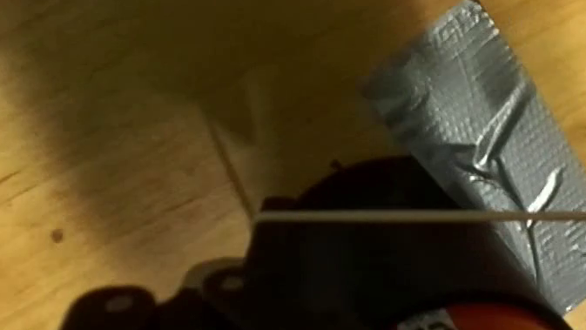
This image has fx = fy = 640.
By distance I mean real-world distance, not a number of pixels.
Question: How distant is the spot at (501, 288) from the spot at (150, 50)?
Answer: That's roughly 12.2 cm.

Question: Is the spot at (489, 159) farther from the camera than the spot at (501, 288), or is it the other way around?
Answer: The spot at (489, 159) is further.

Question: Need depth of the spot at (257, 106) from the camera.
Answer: I'd say 20.5 cm.

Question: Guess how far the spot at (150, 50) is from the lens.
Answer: 19.6 cm from the camera.

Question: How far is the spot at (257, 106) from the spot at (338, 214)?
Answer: Estimated: 4.3 cm.

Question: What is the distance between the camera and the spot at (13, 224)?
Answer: Close to 21.1 cm.

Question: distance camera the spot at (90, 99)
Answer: It's 19.9 cm away.

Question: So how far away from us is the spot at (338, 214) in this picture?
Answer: Its depth is about 19.9 cm.

